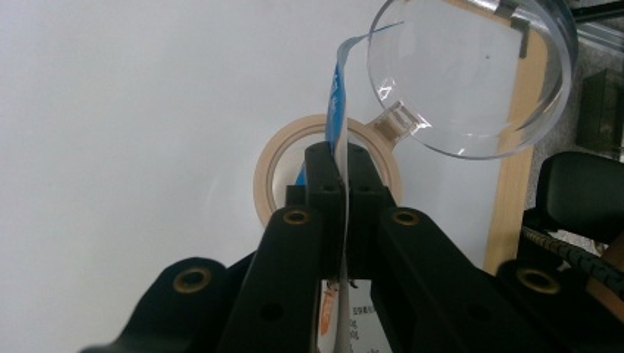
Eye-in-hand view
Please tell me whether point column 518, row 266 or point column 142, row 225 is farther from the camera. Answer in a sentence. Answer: In this photo, of point column 518, row 266 and point column 142, row 225, the more distant one is point column 142, row 225.
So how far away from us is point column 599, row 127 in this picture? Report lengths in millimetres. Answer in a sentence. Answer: As far as I can tell, point column 599, row 127 is 1120mm from the camera.
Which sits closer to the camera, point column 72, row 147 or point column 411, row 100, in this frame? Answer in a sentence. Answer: Point column 72, row 147 and point column 411, row 100 differ in depth, and the closer of them is point column 411, row 100.
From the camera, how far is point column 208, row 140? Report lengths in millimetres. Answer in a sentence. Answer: The distance from the camera to point column 208, row 140 is 256mm.
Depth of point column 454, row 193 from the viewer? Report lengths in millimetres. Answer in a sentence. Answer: From the viewpoint of this photo, point column 454, row 193 is 280mm away.
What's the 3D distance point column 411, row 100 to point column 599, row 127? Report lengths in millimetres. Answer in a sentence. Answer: The real-world distance between point column 411, row 100 and point column 599, row 127 is approximately 1377mm.
